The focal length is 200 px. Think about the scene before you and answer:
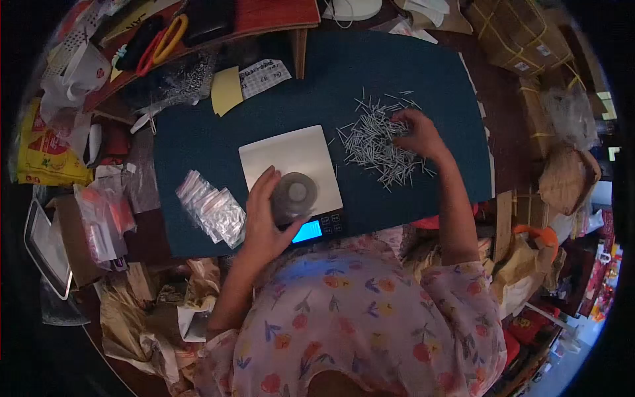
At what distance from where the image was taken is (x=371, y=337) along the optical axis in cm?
17.8

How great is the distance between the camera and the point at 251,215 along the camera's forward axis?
29.1 cm

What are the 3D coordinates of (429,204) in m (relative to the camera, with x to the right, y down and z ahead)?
(0.260, 0.018, 0.425)

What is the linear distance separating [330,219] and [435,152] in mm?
235

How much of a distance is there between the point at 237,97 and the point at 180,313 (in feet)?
2.174

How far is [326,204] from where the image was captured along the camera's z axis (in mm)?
359

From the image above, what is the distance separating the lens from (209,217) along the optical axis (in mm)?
381

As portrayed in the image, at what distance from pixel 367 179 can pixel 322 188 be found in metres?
0.107

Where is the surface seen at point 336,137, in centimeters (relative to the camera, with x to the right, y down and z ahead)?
(3.7, -11.9, 39.1)

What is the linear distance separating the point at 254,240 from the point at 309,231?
125 mm

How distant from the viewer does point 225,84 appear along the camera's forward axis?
13.94 inches

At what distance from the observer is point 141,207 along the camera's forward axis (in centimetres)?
37.3

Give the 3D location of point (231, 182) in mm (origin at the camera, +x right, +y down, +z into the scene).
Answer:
(-173, -30, 380)

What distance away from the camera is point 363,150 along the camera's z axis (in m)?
0.394

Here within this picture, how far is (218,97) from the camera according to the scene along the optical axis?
35.6 cm

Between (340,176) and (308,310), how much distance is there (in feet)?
0.872

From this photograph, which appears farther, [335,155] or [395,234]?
[395,234]

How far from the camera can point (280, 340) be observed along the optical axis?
7.35 inches

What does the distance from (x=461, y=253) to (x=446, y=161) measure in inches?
6.87
